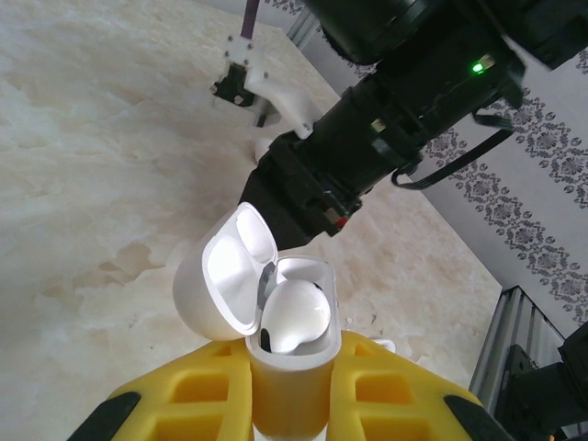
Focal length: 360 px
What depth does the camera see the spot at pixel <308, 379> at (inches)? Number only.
2.9
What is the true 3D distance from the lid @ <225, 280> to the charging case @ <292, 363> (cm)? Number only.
2.3
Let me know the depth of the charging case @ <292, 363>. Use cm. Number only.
7.3
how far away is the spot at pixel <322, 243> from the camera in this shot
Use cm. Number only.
40.9
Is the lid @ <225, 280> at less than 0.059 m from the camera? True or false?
False
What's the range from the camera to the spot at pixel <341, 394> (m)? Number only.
0.063
